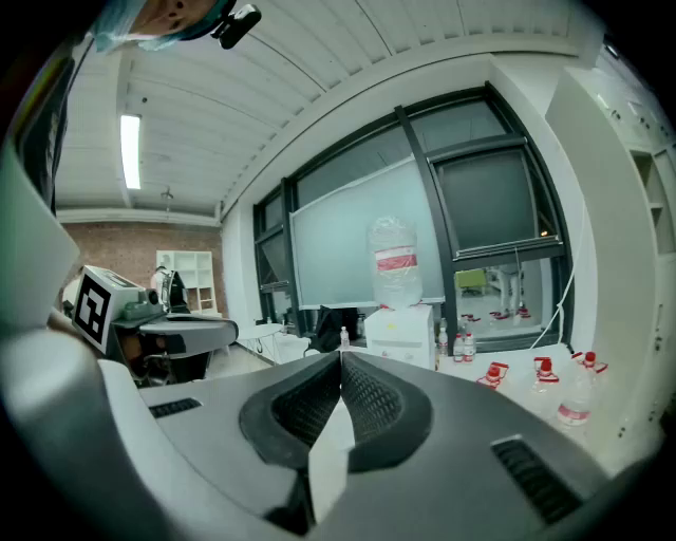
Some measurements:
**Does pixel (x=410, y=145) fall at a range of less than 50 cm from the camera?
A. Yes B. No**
B

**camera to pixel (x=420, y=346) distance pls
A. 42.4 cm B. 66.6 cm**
B

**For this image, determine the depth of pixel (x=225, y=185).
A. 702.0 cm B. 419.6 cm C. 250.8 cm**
C

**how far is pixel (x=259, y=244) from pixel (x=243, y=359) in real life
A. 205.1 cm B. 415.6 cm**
A

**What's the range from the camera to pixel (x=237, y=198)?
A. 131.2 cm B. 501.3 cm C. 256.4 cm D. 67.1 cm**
C

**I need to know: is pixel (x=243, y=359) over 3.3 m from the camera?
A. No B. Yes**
A

